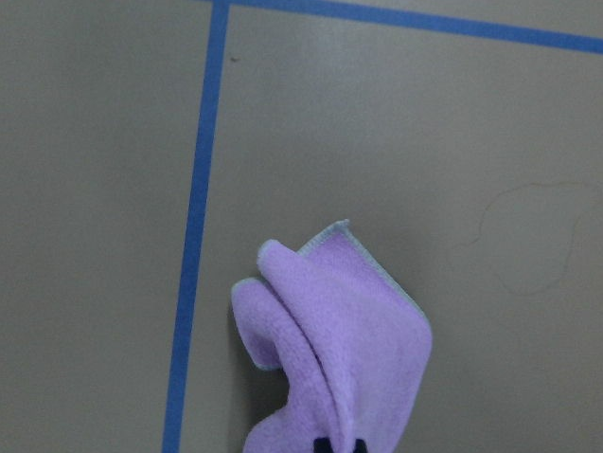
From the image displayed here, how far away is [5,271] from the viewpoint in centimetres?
25.7

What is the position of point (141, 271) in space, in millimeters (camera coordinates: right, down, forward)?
(-96, 27, 262)

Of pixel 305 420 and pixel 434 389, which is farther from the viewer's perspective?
pixel 434 389

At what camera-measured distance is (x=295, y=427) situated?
0.648 ft

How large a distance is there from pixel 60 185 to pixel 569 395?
1.120ft

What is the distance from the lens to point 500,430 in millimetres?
274

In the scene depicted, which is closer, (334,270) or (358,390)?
(358,390)

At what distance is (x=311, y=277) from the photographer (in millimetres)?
230

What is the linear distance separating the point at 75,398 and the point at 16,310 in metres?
0.062

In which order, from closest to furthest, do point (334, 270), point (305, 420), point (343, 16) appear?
1. point (305, 420)
2. point (334, 270)
3. point (343, 16)

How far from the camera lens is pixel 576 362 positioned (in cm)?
27.9

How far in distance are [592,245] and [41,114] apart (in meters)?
0.352

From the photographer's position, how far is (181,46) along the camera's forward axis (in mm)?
267

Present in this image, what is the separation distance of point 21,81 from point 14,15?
4.0 centimetres

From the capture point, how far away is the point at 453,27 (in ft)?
0.914

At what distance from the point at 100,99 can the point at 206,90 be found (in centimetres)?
6.3

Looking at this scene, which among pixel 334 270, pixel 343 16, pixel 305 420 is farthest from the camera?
pixel 343 16

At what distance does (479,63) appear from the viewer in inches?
10.98

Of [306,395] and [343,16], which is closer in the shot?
[306,395]

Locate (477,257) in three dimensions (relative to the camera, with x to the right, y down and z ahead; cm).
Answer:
(11.1, 1.9, 27.6)

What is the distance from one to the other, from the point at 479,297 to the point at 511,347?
0.038 meters

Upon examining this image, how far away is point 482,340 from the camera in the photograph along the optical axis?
0.902 feet

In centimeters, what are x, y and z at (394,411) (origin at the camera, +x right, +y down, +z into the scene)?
(4.7, 9.3, 22.0)
